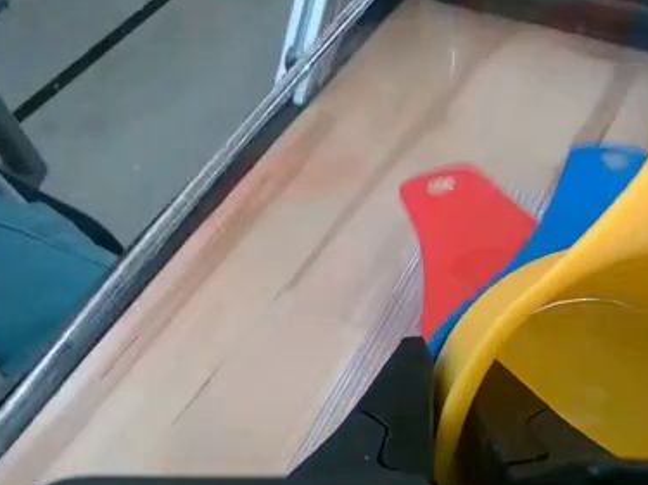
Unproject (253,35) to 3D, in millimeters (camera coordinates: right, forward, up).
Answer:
(-202, 1698, 605)

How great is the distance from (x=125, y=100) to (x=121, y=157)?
0.754 feet

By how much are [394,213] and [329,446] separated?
0.193m

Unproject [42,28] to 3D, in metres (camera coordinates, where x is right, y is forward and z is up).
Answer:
(-0.905, 1.924, 0.690)

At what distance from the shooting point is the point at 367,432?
0.221 ft

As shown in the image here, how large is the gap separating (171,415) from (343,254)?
9.4 centimetres

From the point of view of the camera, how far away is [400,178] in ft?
0.863

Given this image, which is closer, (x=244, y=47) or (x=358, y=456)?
(x=358, y=456)

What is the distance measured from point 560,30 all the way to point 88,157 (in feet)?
4.618

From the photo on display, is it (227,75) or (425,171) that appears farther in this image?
(227,75)

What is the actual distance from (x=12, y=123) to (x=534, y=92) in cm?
74.3

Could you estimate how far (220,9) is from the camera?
71.55 inches

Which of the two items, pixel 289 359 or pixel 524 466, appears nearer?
pixel 524 466

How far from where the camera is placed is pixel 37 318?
0.557 meters

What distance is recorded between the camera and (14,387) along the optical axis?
0.231m

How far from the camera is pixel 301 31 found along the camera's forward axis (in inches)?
11.87

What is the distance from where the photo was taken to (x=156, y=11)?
73.81 inches

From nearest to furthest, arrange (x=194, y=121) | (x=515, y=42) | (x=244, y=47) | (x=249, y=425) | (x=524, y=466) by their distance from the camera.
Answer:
(x=524, y=466)
(x=249, y=425)
(x=515, y=42)
(x=194, y=121)
(x=244, y=47)

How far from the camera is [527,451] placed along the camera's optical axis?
6.1 centimetres

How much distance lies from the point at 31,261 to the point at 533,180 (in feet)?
1.694

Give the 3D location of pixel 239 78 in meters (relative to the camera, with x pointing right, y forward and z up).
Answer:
(-0.227, 1.589, 0.448)

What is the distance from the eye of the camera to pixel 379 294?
9.03 inches

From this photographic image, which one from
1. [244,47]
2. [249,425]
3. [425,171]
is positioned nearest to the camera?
[249,425]
